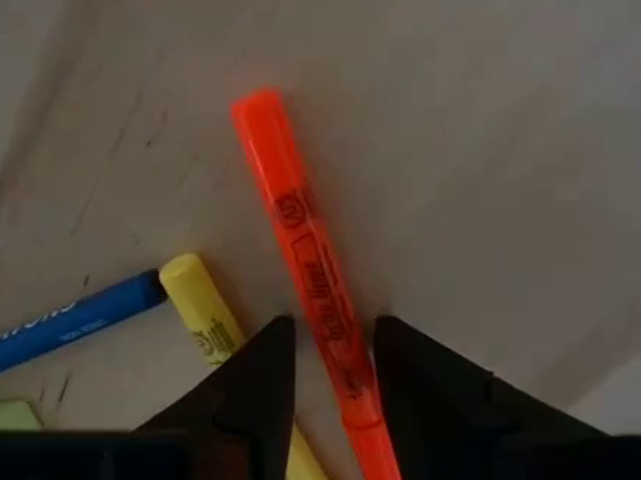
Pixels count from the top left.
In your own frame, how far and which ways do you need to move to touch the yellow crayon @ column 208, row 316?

left: 0.028 metres, up: 0.012 metres, back: 0.011 metres

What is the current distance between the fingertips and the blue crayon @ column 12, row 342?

0.071 metres

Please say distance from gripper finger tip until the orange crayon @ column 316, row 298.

0.020 metres

